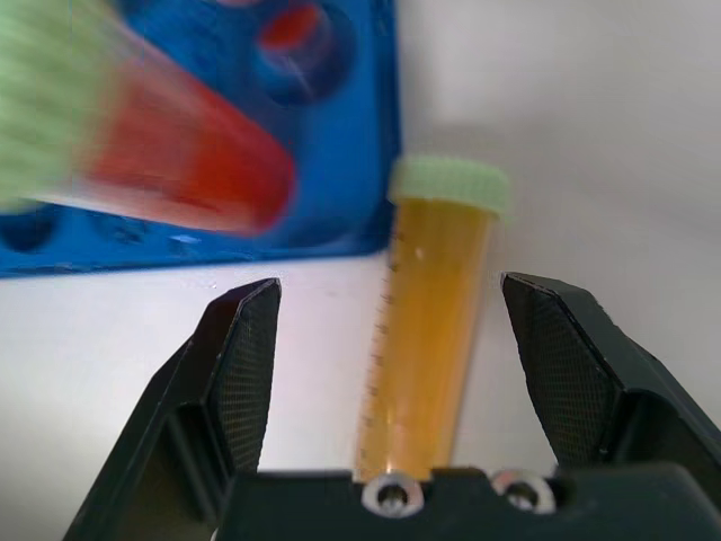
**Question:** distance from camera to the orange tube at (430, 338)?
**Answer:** Depth: 12.4 cm.

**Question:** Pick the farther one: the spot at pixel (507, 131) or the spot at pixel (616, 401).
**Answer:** The spot at pixel (507, 131) is further.

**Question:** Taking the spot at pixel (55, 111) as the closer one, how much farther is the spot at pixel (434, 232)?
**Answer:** 5.3 cm farther.

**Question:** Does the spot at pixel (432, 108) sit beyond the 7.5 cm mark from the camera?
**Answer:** Yep.

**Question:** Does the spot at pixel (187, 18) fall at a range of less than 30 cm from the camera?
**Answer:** Yep.

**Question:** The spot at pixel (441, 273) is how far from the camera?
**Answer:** I'd say 12.1 cm.

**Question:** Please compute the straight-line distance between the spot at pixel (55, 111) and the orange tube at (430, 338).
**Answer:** roughly 9.7 cm

